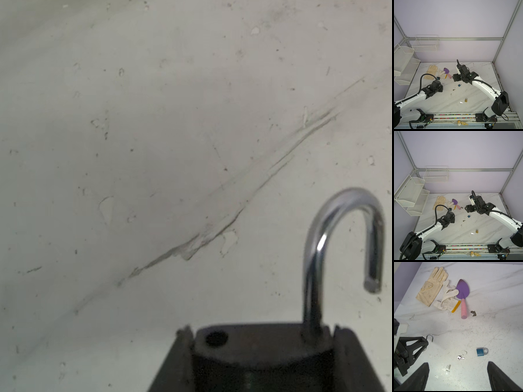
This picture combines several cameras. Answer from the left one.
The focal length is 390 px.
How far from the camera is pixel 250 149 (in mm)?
185

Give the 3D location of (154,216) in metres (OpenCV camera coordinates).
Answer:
(-0.017, 0.007, 0.187)

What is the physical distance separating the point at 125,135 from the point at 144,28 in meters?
0.052

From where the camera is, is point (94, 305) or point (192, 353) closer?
point (192, 353)

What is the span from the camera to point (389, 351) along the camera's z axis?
172mm

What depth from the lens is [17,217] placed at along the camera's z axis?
7.60 inches

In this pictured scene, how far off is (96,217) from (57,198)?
0.019m

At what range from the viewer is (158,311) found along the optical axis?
0.183m

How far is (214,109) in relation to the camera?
0.189 meters

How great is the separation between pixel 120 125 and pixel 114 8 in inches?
2.25

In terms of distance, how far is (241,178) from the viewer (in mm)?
185

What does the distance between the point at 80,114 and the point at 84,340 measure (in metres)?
0.093

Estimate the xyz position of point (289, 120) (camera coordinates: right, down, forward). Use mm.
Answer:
(46, -35, 184)

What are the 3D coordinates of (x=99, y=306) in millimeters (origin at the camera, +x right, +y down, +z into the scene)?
(-38, 42, 186)

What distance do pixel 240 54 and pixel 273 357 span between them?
0.142 meters

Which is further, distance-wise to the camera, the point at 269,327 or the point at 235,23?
the point at 235,23

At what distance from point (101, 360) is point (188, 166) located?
0.271 ft

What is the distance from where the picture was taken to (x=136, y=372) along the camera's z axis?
182 millimetres

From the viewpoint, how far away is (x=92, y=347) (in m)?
0.185

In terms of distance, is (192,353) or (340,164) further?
(340,164)

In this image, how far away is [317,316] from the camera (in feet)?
0.309
